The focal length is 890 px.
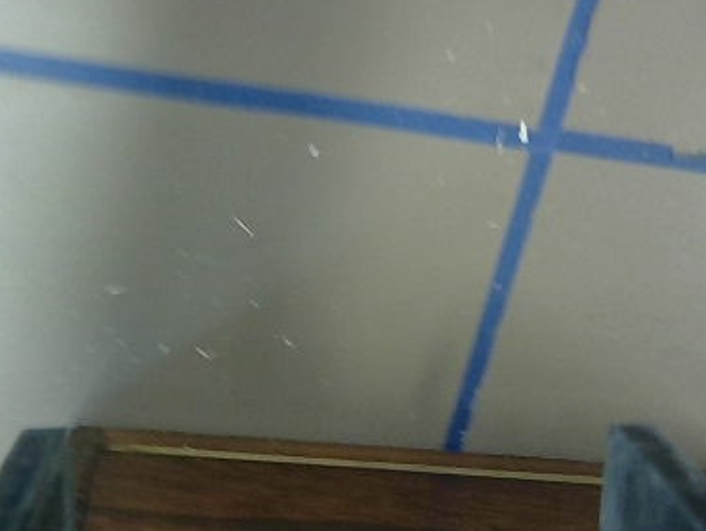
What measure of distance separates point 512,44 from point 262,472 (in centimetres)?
21.3

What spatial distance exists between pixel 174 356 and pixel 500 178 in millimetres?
163

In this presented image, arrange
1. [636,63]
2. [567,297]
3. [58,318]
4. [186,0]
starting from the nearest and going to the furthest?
[186,0], [636,63], [58,318], [567,297]

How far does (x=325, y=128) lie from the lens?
35.7 centimetres

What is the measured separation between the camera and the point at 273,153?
35.9cm

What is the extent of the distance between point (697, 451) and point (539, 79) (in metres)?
0.22

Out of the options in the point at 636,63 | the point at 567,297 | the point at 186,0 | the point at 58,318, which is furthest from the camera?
the point at 567,297

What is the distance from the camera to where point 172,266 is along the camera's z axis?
0.38 m

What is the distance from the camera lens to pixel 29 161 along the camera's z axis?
13.68 inches

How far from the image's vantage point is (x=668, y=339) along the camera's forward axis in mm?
427

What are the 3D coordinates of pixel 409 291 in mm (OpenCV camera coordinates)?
(24, 11, 398)

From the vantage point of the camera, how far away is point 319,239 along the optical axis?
380mm

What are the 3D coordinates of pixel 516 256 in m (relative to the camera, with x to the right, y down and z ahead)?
(0.070, -0.004, 0.396)

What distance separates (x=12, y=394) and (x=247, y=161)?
0.16 m

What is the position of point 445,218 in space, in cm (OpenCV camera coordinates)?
(3.9, -2.0, 38.3)

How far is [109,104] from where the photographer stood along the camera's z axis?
34.0 cm

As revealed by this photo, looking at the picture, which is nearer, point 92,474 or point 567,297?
point 92,474

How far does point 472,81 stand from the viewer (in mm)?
355

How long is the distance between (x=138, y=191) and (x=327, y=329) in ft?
0.34

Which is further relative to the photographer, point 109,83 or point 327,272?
point 327,272

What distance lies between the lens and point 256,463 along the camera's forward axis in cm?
40.9

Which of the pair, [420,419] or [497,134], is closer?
[497,134]

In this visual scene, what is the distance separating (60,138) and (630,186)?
0.24m
